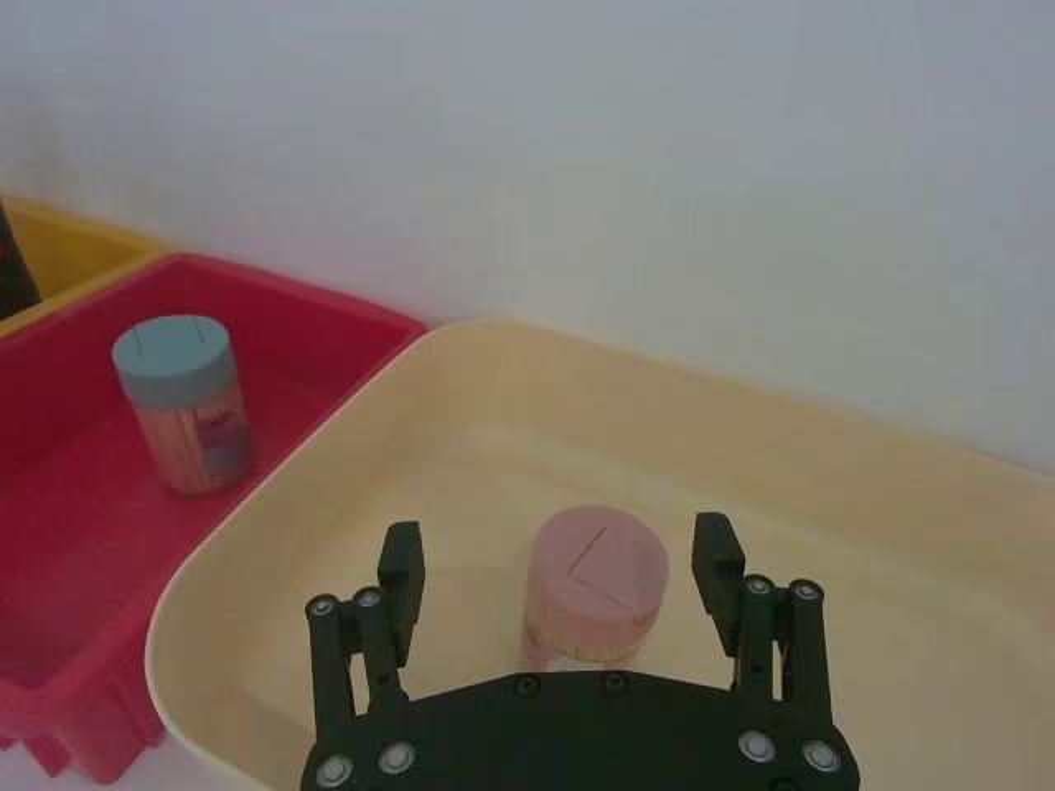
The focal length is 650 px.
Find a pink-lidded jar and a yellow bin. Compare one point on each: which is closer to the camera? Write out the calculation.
Pink-lidded jar: pixel (599, 572), depth ≈ 22.1 cm
Yellow bin: pixel (75, 254), depth ≈ 40.9 cm
Comparison: 22.1 < 40.9
Closer: pink-lidded jar
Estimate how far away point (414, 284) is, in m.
0.365
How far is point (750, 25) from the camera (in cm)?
24.1
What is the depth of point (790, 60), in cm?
24.3
